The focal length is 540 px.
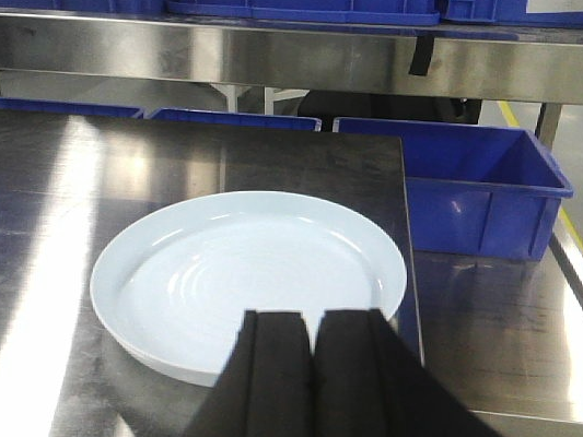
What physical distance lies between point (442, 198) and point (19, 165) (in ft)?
2.230

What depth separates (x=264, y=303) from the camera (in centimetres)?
32.3

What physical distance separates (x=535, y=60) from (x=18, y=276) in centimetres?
48.3

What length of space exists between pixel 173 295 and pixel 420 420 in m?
0.269

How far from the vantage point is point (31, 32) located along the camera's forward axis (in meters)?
0.570

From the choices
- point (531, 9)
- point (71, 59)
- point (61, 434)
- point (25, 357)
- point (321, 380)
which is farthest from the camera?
point (531, 9)

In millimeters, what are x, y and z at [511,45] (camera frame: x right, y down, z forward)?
(212, -167, 510)

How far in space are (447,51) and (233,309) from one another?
350 mm

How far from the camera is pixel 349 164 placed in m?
0.515

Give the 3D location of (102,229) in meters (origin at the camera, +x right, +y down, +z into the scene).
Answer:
(-0.139, 0.008, 0.404)

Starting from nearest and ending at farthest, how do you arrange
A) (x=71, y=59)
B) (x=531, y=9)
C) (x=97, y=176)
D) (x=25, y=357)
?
(x=25, y=357) → (x=97, y=176) → (x=71, y=59) → (x=531, y=9)

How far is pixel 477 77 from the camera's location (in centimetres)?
53.0

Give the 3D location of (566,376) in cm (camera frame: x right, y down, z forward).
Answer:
(39.7, 22.9, 77.9)

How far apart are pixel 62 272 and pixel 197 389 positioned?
0.462 feet

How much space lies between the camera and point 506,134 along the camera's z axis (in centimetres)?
101.9

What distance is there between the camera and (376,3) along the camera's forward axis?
0.699m

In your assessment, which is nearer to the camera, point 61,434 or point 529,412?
point 61,434

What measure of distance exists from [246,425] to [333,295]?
0.253 metres

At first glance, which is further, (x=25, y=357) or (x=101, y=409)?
(x=25, y=357)

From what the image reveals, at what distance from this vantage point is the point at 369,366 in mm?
92

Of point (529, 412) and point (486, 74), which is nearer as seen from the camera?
point (486, 74)

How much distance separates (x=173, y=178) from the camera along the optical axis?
1.589 feet

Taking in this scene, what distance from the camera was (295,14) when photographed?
2.298 feet
